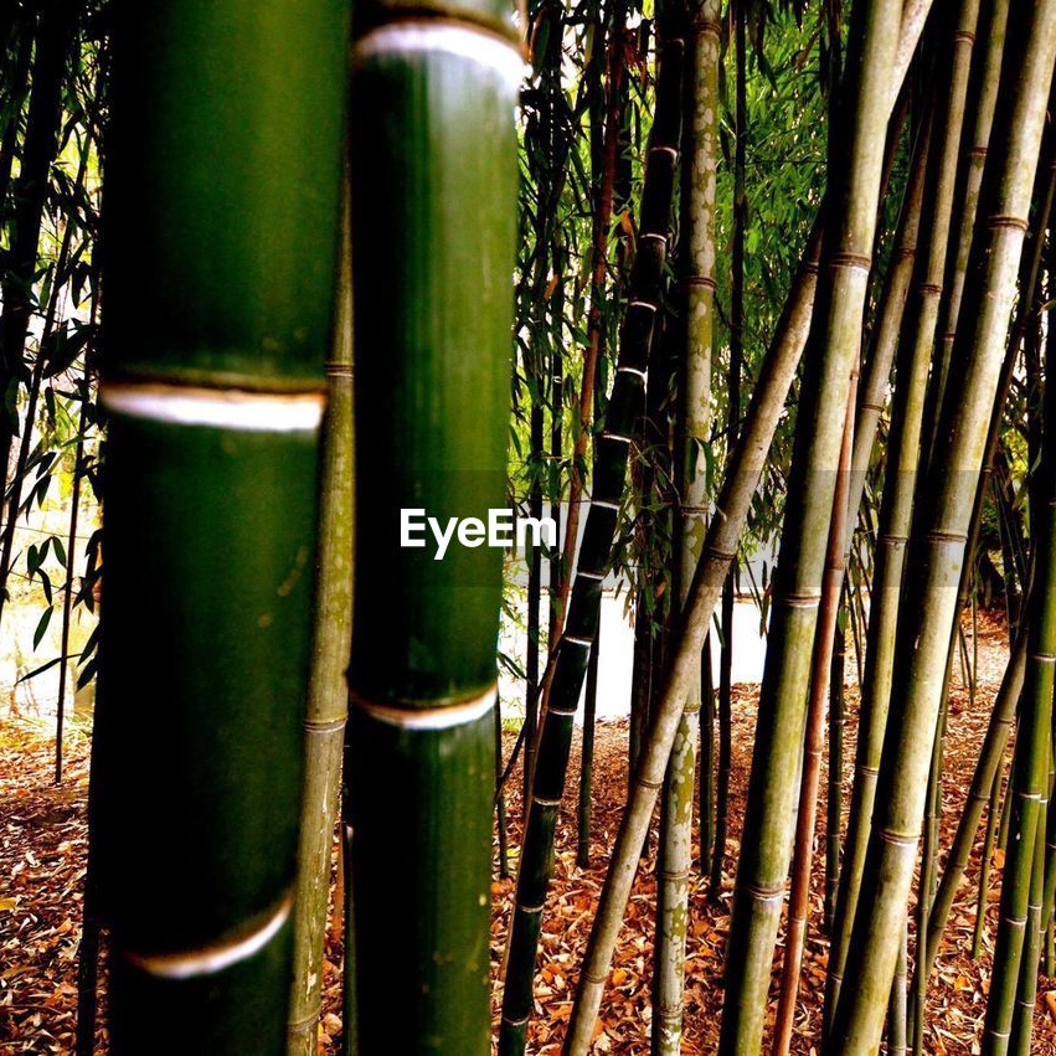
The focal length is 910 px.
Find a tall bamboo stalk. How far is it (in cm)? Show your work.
Pixel: (324, 679)
Opposite edges: (305, 1054), (344, 209)
Apparent size = √((344 - 305)² + (1054 - 209)²) = 846 px
True size ≈ 100.2 cm
Depth = focal length × true size / apparent size = 910 × 100.2 / 846 = 107.8 cm
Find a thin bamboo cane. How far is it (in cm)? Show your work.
Pixel: (593, 552)
Opposite edges: (505, 1054), (680, 45)
Apparent size = √((680 - 505)² + (1054 - 45)²) = 1024 px
True size ≈ 151.4 cm
Depth = focal length × true size / apparent size = 910 × 151.4 / 1024 = 134.5 cm
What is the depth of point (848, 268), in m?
0.835
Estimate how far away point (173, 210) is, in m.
0.521
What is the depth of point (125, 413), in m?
0.535
